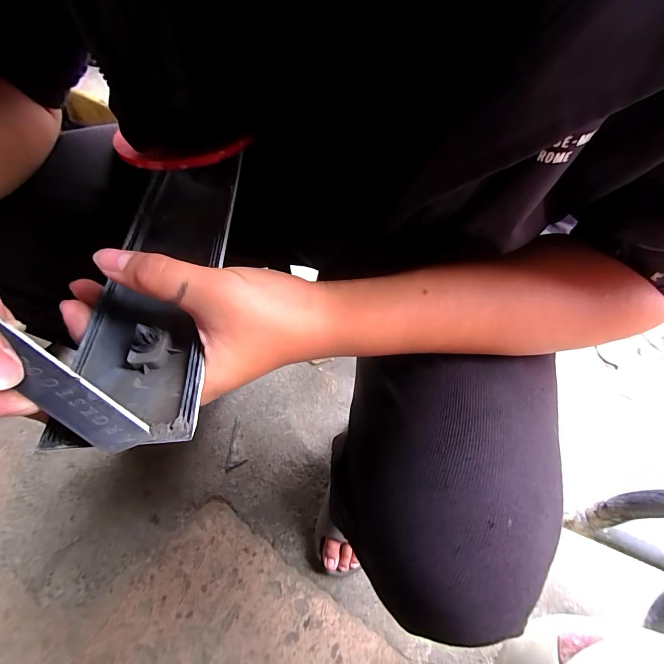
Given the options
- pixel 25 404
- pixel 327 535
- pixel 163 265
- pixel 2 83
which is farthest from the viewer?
pixel 327 535

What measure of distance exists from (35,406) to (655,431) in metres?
1.054

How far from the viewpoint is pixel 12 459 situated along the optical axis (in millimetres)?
697

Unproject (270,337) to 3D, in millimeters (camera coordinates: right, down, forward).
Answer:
(-33, 3, 178)

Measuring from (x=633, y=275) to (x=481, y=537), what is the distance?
18.6 cm

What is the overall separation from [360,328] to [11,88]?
1.107ft

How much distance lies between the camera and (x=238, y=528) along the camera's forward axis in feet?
2.094

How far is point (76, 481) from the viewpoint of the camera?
0.672 m

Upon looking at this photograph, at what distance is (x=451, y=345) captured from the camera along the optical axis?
220 mm

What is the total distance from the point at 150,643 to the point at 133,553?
0.141 m

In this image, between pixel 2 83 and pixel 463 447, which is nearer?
pixel 463 447

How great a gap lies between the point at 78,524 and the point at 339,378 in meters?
0.578

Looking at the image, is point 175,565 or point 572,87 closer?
point 572,87

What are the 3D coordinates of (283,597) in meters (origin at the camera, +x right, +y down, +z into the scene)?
(-0.087, 0.474, 0.595)

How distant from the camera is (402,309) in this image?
8.03 inches

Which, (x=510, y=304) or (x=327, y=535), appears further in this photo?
(x=327, y=535)

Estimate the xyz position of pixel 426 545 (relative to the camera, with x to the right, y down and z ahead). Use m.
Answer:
(0.051, 0.115, 0.180)

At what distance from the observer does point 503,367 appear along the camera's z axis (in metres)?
0.240

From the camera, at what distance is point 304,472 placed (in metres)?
0.675

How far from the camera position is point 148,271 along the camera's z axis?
0.162 metres

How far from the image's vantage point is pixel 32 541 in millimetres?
627

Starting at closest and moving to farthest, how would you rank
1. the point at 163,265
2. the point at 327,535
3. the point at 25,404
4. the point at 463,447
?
1. the point at 25,404
2. the point at 163,265
3. the point at 463,447
4. the point at 327,535

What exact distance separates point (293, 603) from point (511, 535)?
1.914ft
